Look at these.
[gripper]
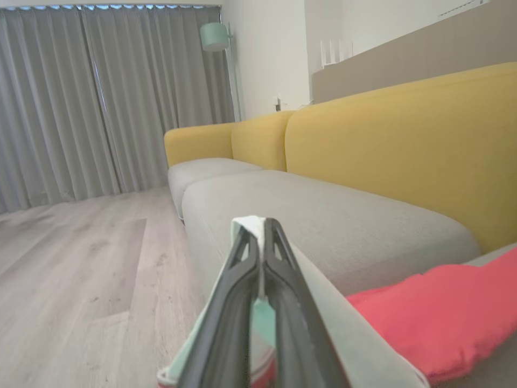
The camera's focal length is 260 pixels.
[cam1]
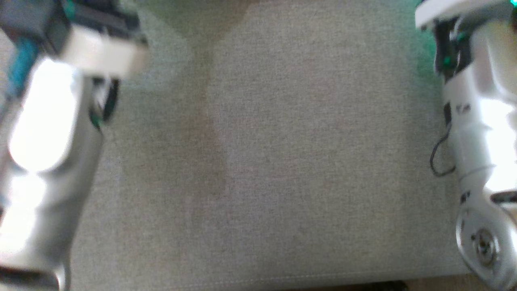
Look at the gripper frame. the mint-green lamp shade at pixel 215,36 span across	0.3 metres
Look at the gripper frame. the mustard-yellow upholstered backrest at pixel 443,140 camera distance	0.6 metres
